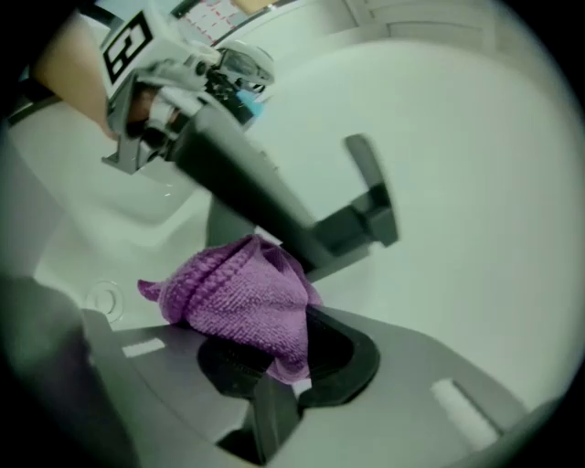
From the spot at pixel x=330, y=281, how far is the spot at pixel x=401, y=184 (cm)? Roughly is fine. Don't use digits. Seventeen centimetres.
From the spot at pixel x=327, y=284, how far is the spot at pixel x=305, y=256 (cm)? Roughly is fine. Don't use digits. Ten centimetres.
From the spot at pixel x=324, y=215, how far is the spot at pixel x=402, y=155 (cm)? Roughly is fine. Don't use digits. Sixteen centimetres.
What distance is the spot at pixel x=305, y=256 from the camera at (cm)? Roughly is fine. Don't use digits. Nine centimetres.
Determine whether the spot at pixel x=401, y=184 is positioned farther from the camera than the spot at pixel x=393, y=234. Yes.
How far from the camera would you say the spot at pixel x=324, y=215 is (cm)? Roughly is fine. Don't use digits. Twenty-one centimetres.
